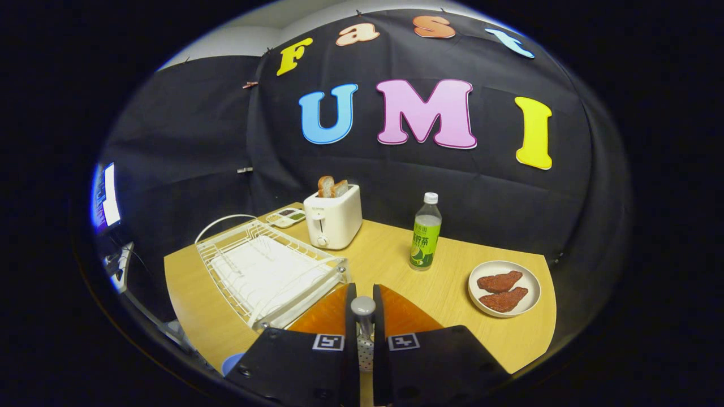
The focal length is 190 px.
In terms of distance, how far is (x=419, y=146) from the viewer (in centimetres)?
57.5

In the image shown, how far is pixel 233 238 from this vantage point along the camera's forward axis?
541mm

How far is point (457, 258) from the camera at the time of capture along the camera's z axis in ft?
1.46

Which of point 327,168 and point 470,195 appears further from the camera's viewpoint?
point 327,168

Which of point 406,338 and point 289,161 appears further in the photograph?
point 289,161

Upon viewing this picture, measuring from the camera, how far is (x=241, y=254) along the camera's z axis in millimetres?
460

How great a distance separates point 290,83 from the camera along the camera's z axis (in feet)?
2.26

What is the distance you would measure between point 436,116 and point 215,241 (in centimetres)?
84.4

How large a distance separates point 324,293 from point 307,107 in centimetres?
84.9

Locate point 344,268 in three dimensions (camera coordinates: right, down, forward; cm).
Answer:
(-4.6, 12.8, 34.4)

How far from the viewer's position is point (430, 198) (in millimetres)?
356

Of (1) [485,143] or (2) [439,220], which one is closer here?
(2) [439,220]

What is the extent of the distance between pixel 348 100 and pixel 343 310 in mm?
771

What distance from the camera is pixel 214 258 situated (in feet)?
1.37

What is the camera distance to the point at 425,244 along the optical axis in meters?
0.38

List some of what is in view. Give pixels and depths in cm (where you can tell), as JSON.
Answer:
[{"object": "small divided tray", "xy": [285, 216], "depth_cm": 71.1}, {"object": "lit screen", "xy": [106, 198]}, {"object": "white toaster", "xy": [333, 217], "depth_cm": 46.0}, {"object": "spoon", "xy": [363, 305], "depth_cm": 9.6}, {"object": "wooden bench", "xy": [395, 254], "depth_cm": 48.6}, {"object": "orange plate", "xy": [405, 313], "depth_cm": 9.1}]

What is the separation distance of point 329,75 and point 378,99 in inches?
12.04

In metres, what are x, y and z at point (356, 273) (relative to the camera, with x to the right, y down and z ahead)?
(-0.026, 0.171, 0.416)
